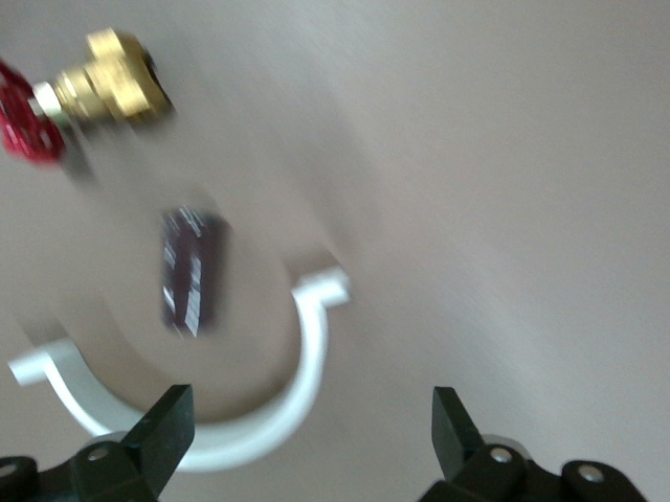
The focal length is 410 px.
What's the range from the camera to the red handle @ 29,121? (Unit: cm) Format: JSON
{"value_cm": 19.3}
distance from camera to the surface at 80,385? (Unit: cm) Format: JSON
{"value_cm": 24.3}
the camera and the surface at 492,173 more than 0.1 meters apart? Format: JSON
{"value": true}
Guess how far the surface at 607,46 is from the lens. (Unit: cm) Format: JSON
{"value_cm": 20.1}
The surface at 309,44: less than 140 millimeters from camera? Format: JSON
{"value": false}
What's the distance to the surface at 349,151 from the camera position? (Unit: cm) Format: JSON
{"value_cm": 21.8}
